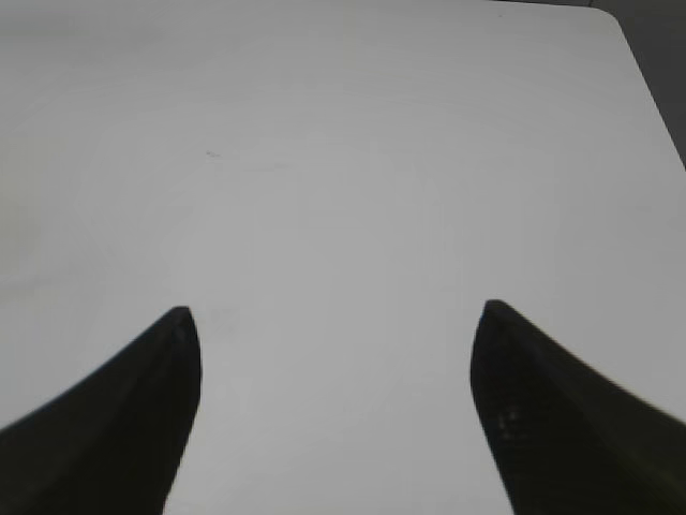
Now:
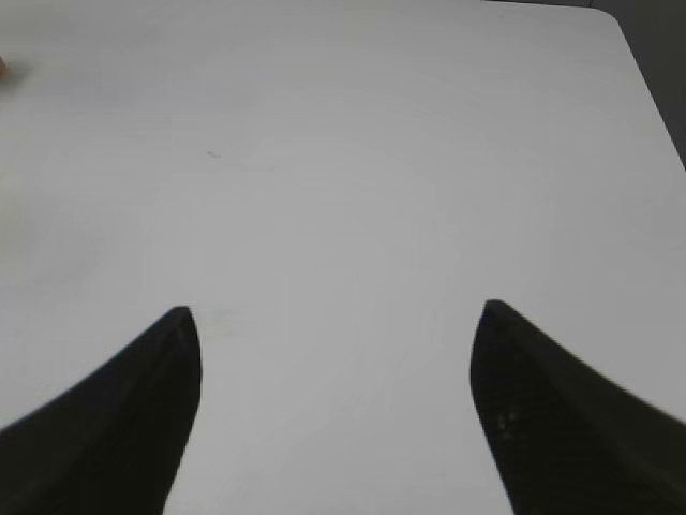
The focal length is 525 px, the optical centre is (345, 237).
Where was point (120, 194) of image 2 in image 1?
[119, 194]
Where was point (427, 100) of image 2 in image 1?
[427, 100]
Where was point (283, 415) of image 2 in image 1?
[283, 417]
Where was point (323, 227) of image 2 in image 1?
[323, 228]
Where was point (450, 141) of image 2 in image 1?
[451, 141]
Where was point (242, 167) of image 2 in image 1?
[242, 167]
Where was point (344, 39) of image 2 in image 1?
[344, 38]
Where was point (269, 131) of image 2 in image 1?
[269, 131]
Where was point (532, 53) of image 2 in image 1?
[532, 52]
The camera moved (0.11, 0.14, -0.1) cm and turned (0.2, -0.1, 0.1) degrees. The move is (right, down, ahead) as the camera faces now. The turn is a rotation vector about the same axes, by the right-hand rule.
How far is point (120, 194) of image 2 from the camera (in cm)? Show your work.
Same point in image 1: (119, 194)
Lens distortion: small
With the camera's turn undone = (119, 194) rotated by (-0.2, 0.1, -0.1) degrees = (120, 196)
Parallax in y = 196 - 194 = 2 px, too small to triangulate
Estimated depth ≈ 41.5 cm
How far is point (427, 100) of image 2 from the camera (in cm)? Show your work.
Same point in image 1: (427, 100)
Lens distortion: small
With the camera's turn undone = (427, 100) rotated by (-0.2, 0.1, -0.1) degrees = (428, 102)
Parallax in y = 102 - 100 = 2 px, too small to triangulate
Estimated depth ≈ 50.0 cm
